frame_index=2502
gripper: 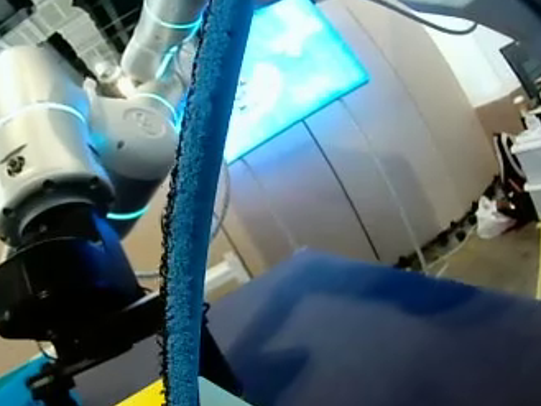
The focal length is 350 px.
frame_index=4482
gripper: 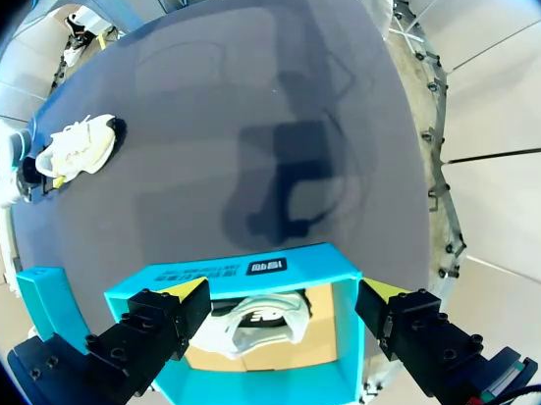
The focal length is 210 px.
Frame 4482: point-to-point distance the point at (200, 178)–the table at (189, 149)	5.9 cm
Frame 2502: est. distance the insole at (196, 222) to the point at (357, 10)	273.2 cm
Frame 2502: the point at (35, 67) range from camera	23.4 cm
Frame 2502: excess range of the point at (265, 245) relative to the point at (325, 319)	168.7 cm
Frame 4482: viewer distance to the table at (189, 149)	35.1 cm
